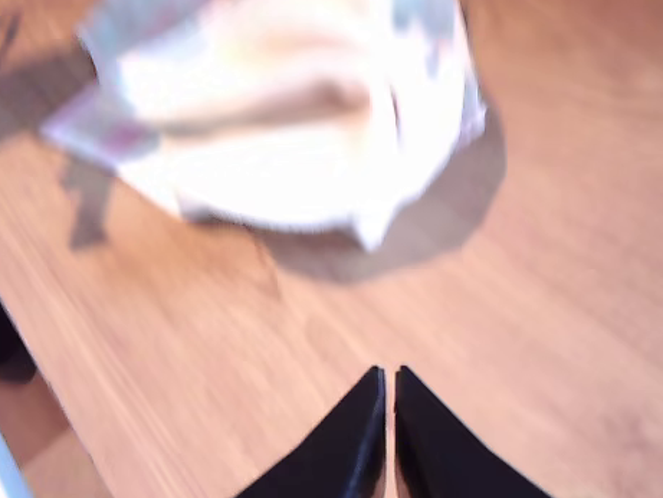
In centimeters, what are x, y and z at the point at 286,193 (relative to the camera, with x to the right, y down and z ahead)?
(-1.9, -2.3, 27.7)

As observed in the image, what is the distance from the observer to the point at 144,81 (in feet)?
1.141

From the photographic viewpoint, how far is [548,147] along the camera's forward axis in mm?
283

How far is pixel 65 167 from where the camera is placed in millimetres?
365

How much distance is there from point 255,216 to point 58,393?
4.42 inches

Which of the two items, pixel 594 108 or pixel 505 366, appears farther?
pixel 594 108

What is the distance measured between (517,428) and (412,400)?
0.127m

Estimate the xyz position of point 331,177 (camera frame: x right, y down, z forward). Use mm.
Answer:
(0, -30, 270)

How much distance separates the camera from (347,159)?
0.888 ft

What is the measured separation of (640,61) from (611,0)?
4.6 centimetres

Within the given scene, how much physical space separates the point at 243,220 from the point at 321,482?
0.762 feet

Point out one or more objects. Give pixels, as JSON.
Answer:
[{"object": "towel", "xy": [299, 117]}]

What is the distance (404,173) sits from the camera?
26.1cm

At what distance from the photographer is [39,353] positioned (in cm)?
30.1

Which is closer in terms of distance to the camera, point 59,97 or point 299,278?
point 299,278

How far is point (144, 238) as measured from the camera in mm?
321

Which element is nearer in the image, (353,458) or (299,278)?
(353,458)

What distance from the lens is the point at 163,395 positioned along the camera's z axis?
0.271 meters
